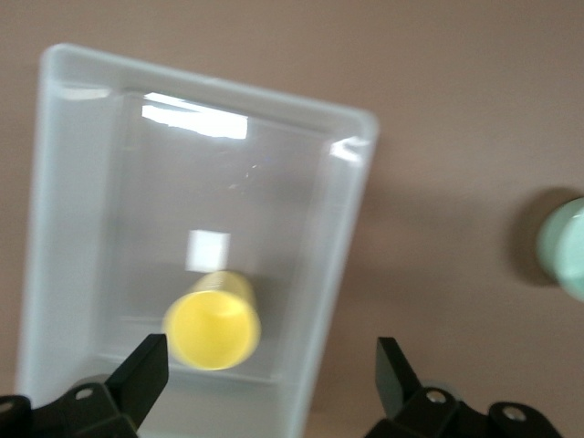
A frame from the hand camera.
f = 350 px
The nearer to the camera, of the spot at 267,350 and the spot at 369,24, is the spot at 369,24.
The estimated depth of the spot at 15,244 from the camera is 37.0cm.
The camera sees the spot at 382,123 at a depth of 36.9cm.
The distance between the lens and the spot at 329,221 is 36.7cm.
